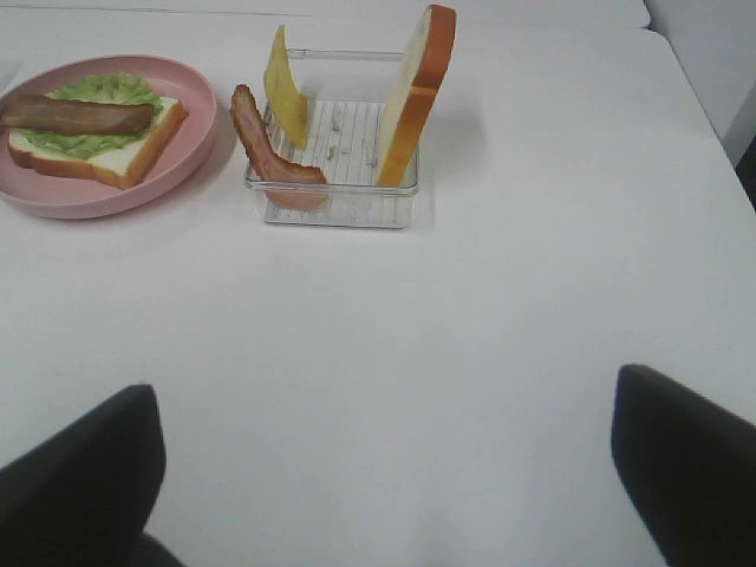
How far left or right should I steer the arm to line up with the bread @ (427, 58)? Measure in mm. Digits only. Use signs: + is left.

-42

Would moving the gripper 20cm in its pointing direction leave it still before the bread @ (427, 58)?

Yes.

